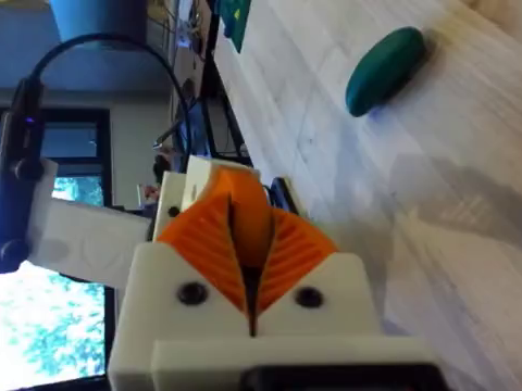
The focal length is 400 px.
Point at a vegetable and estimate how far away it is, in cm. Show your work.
Pixel: (387, 70)
Opposite edges: (347, 107), (421, 33)
Span in the image = √((421 − 347)² + (107 − 33)²) = 105 px
Physical span ≈ 8.1 cm
Distance = focal length × physical span ÷ span in the image = 400 × 8.1 ÷ 105 = 30.9 cm
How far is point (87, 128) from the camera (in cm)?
426.0
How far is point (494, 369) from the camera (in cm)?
24.9
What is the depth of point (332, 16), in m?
0.426
